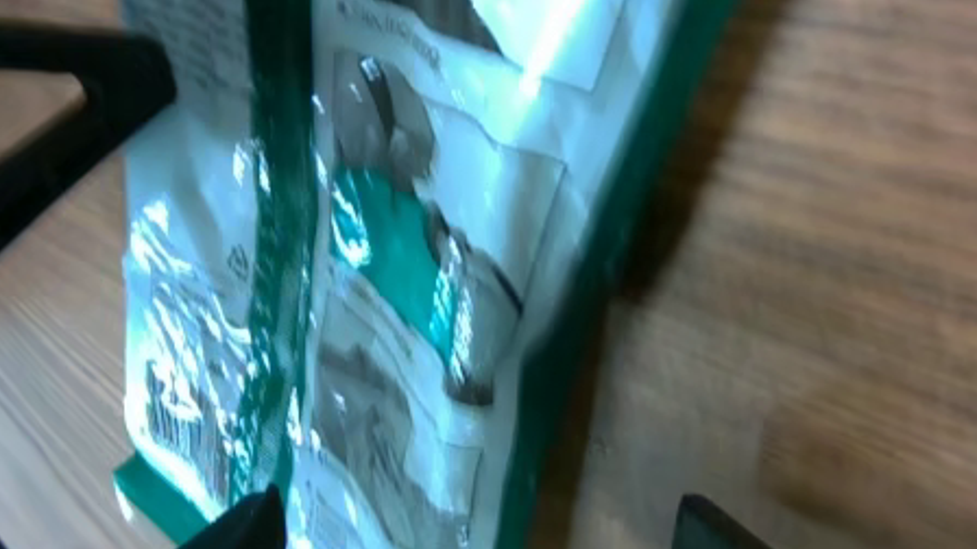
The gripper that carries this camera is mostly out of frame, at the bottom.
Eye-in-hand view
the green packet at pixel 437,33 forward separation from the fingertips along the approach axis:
3 centimetres
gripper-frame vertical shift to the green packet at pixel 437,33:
up by 6 centimetres
